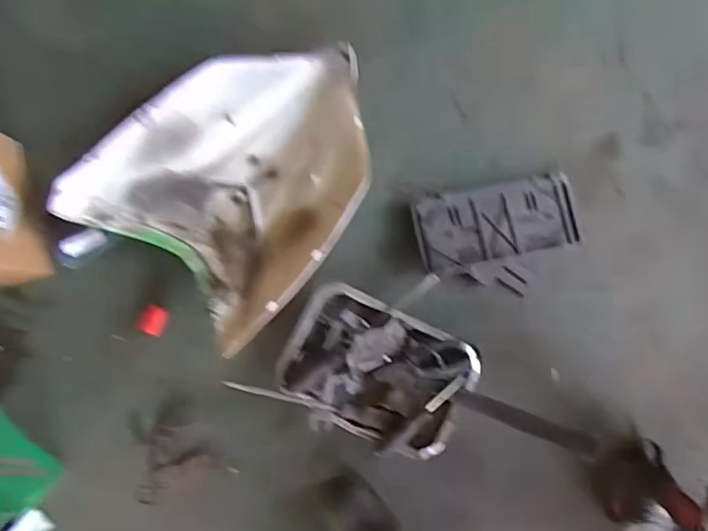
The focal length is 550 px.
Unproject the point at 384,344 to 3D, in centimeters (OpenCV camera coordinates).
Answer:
(5.1, 13.1, 90.7)

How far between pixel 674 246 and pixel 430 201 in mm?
438

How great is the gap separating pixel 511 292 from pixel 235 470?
560 millimetres

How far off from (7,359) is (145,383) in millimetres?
243

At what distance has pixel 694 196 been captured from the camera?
0.981 m

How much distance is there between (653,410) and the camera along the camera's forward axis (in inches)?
37.49

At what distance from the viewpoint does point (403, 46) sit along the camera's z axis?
38.67 inches

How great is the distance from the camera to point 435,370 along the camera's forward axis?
89.9 cm

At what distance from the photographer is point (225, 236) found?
3.018ft

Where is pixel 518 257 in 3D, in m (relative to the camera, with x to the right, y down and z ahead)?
(0.283, -0.014, 0.953)

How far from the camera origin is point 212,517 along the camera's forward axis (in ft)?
3.050

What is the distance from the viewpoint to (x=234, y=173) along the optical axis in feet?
3.075

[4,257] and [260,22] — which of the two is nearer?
[4,257]

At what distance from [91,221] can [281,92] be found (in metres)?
0.374

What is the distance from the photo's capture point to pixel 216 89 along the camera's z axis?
92.3cm

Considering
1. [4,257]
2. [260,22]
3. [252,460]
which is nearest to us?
[4,257]

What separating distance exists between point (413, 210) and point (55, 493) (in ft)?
2.493

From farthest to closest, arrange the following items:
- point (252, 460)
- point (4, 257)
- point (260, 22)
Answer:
point (260, 22) → point (252, 460) → point (4, 257)

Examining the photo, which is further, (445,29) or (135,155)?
(445,29)

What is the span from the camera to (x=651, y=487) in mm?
914

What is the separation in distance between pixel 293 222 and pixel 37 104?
0.751 metres

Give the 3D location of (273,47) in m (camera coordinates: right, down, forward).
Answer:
(-0.154, -0.417, 1.050)

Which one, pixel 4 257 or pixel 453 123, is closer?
pixel 4 257
